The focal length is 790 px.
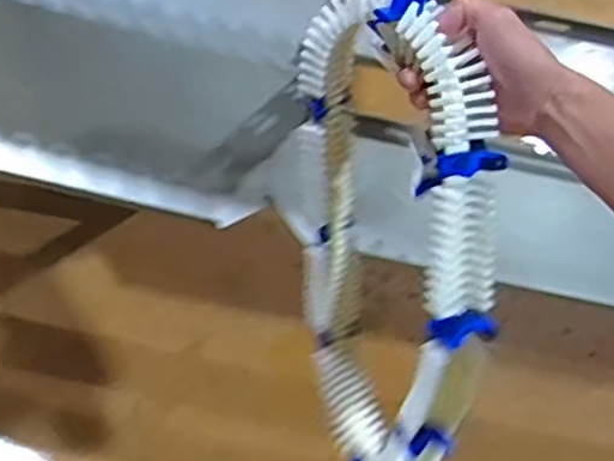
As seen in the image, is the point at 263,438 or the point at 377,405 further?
the point at 263,438

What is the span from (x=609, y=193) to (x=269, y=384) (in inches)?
44.58

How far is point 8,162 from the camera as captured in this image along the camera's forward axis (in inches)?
43.87

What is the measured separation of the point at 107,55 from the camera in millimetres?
1309

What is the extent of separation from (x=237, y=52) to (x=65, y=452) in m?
0.84

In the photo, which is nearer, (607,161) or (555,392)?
(607,161)

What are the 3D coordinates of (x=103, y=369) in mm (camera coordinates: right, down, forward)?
(-410, 277, 1617)

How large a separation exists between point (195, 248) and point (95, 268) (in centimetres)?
22.8

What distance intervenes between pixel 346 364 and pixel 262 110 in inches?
22.11

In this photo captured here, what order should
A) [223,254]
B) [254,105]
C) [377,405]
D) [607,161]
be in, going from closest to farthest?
1. [607,161]
2. [377,405]
3. [254,105]
4. [223,254]

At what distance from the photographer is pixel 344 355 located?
887 millimetres

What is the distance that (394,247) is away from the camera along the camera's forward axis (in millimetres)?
1131

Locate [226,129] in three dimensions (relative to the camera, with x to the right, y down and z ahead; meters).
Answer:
(-0.137, -0.172, 1.336)

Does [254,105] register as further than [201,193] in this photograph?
Yes

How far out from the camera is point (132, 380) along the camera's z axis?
1586mm

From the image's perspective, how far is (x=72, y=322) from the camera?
5.833 feet

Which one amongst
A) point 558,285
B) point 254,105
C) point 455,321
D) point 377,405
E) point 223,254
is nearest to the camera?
point 455,321

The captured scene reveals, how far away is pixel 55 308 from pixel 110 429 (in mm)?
340

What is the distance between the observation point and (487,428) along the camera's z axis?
5.439 ft

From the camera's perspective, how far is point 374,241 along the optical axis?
1123 mm

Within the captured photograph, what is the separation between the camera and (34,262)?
174.8 cm

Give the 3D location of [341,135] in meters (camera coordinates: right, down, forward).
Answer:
(0.034, -0.094, 0.782)

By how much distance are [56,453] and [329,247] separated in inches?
38.68
